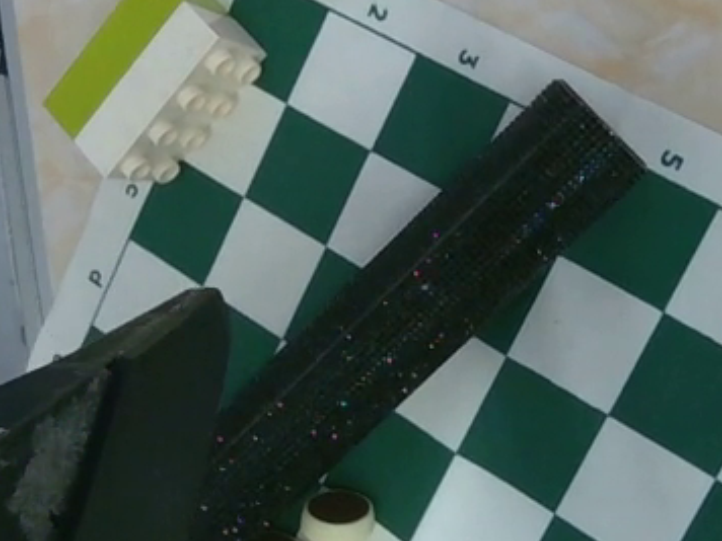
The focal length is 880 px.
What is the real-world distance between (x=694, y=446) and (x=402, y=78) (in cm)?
15.2

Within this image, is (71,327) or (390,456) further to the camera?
(71,327)

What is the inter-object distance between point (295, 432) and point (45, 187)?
0.16 meters

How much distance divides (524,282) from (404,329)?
0.125ft

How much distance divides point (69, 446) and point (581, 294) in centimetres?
19.9

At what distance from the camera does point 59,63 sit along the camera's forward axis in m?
0.36

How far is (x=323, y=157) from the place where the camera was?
0.31m

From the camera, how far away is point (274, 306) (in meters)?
0.32

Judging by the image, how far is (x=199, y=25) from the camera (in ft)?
0.95

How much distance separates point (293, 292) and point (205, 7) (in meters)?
0.10

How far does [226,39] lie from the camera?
29.2cm

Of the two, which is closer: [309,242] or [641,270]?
[641,270]

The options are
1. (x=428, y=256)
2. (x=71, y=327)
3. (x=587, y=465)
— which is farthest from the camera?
(x=71, y=327)

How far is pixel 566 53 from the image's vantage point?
272mm

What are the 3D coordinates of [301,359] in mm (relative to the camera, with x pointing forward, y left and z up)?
(276, 17, -27)

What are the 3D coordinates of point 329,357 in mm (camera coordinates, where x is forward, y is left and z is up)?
(271, 8, -26)

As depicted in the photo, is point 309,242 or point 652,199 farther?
point 309,242

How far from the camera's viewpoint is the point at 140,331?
12.7cm

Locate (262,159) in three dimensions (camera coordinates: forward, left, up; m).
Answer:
(0.319, 0.034, 0.040)

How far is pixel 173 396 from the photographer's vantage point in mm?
131

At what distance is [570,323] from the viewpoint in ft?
0.90

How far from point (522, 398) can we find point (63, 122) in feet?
0.60

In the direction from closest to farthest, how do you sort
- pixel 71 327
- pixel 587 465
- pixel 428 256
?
pixel 428 256 < pixel 587 465 < pixel 71 327
